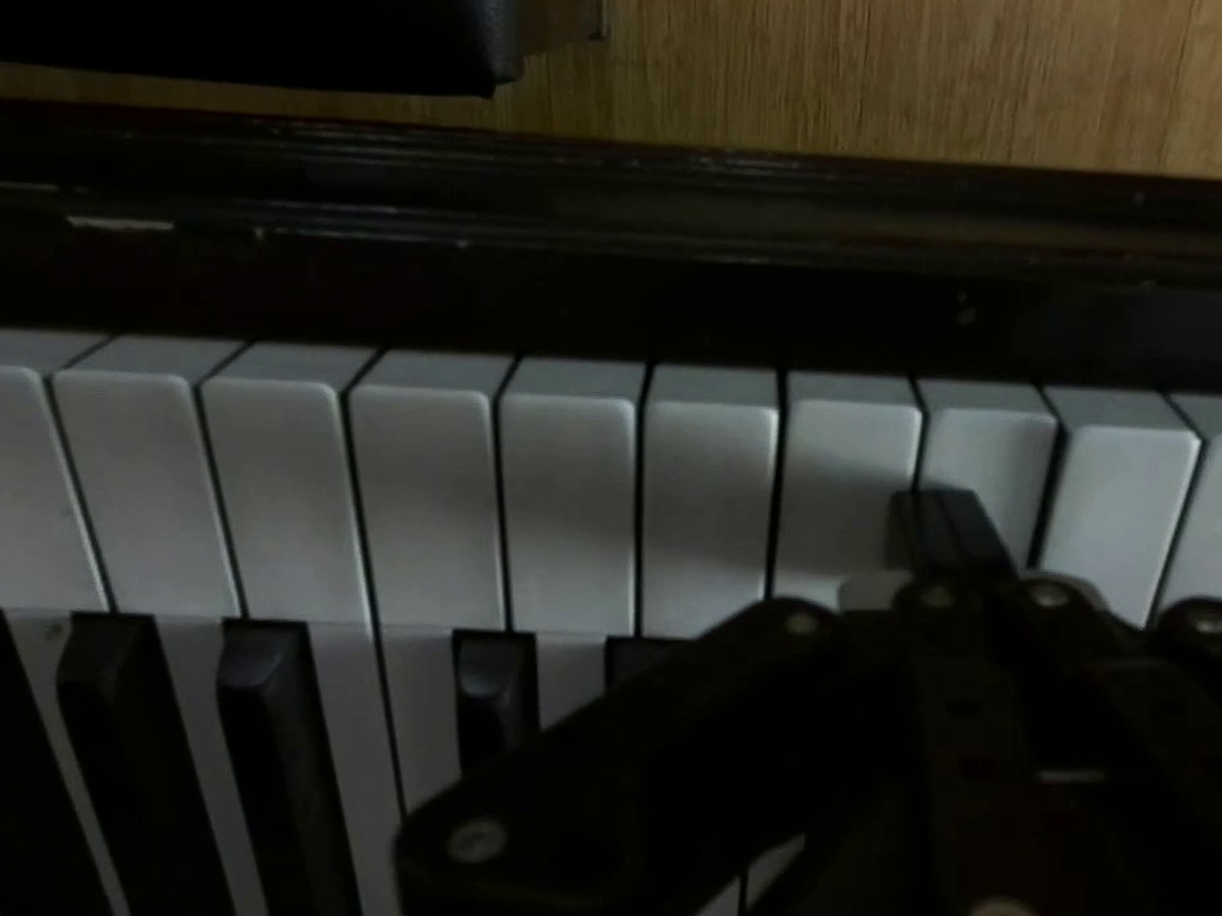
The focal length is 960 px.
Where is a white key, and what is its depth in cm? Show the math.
Pixel: (1129, 448)
Edges: (1051, 504), (1180, 509)
Size in pixels = sqrt((1180 - 1051)^2 + (509 - 504)^2) = 129 px
Physical size ≈ 2.2 cm
Depth = focal length * physical size / size in pixels = 960 * 2.2 / 129 = 16.4 cm
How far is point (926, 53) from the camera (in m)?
0.819
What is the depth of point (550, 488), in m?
0.164
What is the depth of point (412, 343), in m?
0.171
